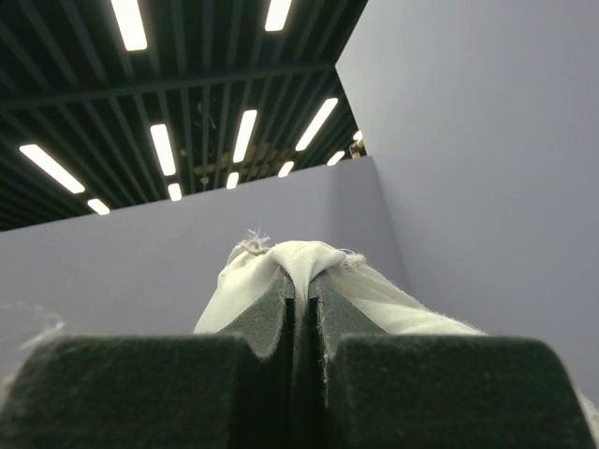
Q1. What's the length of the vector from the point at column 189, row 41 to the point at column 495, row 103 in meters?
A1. 2.15

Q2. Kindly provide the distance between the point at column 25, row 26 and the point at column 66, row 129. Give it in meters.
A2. 1.01

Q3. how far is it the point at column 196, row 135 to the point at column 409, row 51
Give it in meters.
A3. 2.96

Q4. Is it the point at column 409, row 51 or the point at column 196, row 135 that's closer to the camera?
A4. point at column 409, row 51

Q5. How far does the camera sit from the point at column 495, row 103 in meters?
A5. 0.55

